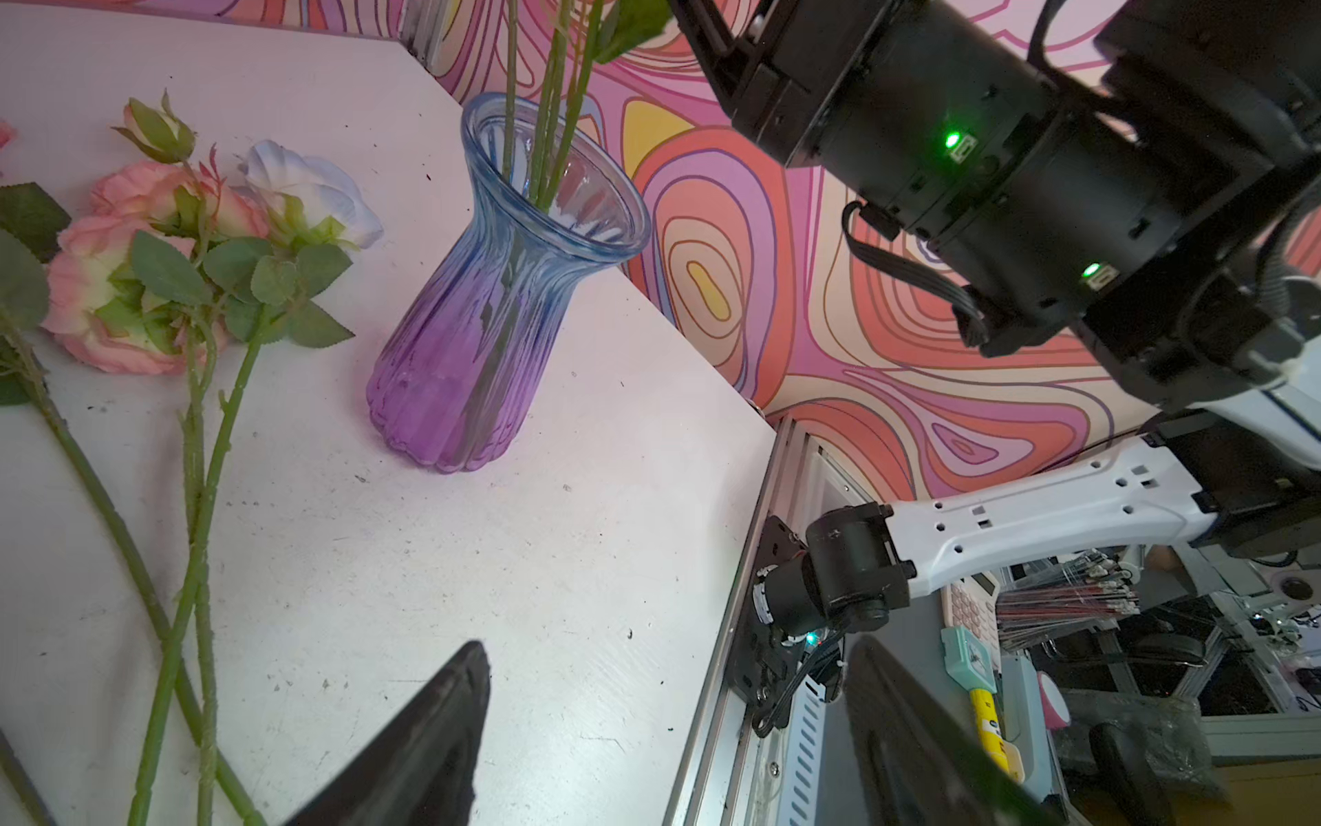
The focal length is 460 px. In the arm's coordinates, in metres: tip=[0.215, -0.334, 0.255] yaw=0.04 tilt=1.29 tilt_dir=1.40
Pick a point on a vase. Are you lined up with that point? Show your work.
Vase: at (451, 388)
Spot straight below the gripper: (382, 798)
Error right in the picture ≈ -0.046 m (measured parallel to the ground, though from here the point appears right of the landing spot)
Error up in the picture ≈ 0.176 m
Picture right, in the arm's axes = (cos(yaw), sin(yaw)) = (cos(0.04), sin(0.04)) = (0.999, 0.040)
Picture up, in the arm's axes = (-sin(yaw), cos(yaw)) = (-0.040, 0.999)
Move = error right * picture right + error up * picture up = -0.046 * (0.999, 0.040) + 0.176 * (-0.040, 0.999) = (-0.053, 0.174) m
New position = tip + move = (0.215, -0.334) + (-0.053, 0.174) = (0.162, -0.160) m
Length of the move = sqrt((-0.053)^2 + 0.174^2) = 0.182 m
Lined up (within 0.02 m)? 0.182 >= 0.02, so no
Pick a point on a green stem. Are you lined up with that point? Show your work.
Green stem: at (148, 764)
Spot straight below the gripper: (382, 798)
Error right in the picture ≈ -0.095 m
Error up in the picture ≈ 0.006 m
Picture right, in the arm's axes = (cos(yaw), sin(yaw)) = (cos(0.04), sin(0.04)) = (0.999, 0.040)
Picture up, in the arm's axes = (-sin(yaw), cos(yaw)) = (-0.040, 0.999)
Move = error right * picture right + error up * picture up = -0.095 * (0.999, 0.040) + 0.006 * (-0.040, 0.999) = (-0.095, 0.002) m
New position = tip + move = (0.215, -0.334) + (-0.095, 0.002) = (0.120, -0.332) m
Length of the move = sqrt((-0.095)^2 + 0.002^2) = 0.095 m
Lined up (within 0.02 m)? 0.095 >= 0.02, so no
